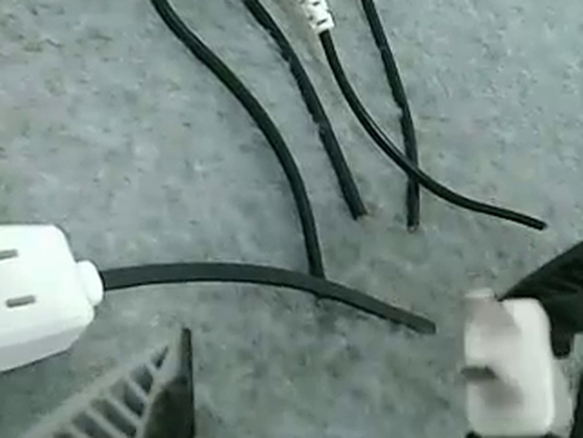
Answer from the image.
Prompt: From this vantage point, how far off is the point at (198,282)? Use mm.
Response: ~241 millimeters

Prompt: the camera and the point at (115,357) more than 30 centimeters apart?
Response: no

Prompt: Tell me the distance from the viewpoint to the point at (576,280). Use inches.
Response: ~6.3 inches

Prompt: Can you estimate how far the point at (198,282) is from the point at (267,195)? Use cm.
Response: ~4.8 centimeters

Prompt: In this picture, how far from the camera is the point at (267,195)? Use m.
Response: ~0.277 meters

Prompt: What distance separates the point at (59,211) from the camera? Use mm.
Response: ~226 millimeters

